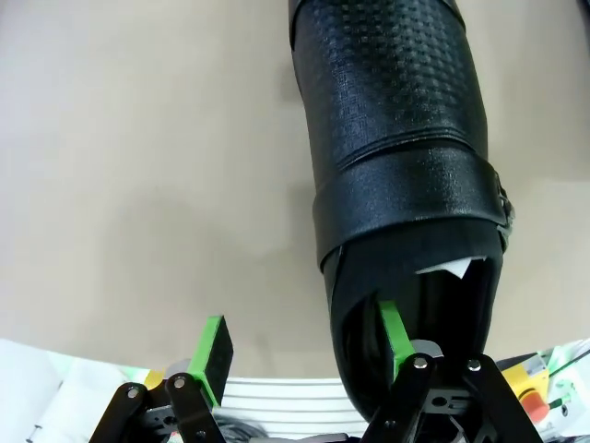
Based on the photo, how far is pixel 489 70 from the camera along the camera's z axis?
152 mm

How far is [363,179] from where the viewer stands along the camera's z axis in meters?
0.101

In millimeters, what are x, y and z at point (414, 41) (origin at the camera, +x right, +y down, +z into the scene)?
(43, -68, 104)

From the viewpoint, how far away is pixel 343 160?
0.357 feet

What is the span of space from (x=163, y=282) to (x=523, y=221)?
24.2cm

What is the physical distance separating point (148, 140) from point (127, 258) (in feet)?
0.275

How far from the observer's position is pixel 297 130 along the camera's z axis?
0.174 metres

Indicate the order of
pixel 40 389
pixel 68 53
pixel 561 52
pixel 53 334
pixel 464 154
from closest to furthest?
pixel 464 154, pixel 561 52, pixel 68 53, pixel 53 334, pixel 40 389

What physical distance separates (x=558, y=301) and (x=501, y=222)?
184mm

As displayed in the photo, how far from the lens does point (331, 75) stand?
114mm

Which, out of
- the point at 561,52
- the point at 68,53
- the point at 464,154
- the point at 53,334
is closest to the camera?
the point at 464,154

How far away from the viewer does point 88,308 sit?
23.0 cm

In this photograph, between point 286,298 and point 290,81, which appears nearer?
point 290,81

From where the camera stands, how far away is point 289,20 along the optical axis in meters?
0.140

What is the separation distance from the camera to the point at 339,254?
0.105 m

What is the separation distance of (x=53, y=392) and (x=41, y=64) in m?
0.523

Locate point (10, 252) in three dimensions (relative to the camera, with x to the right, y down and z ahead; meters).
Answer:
(-0.257, 0.022, 0.219)

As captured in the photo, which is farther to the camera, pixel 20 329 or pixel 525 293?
pixel 20 329

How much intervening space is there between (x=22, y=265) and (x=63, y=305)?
54 mm

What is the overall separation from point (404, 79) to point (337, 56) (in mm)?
27

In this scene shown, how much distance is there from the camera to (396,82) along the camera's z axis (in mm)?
102

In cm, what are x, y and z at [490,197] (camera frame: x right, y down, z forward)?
(6.1, -0.9, 9.3)
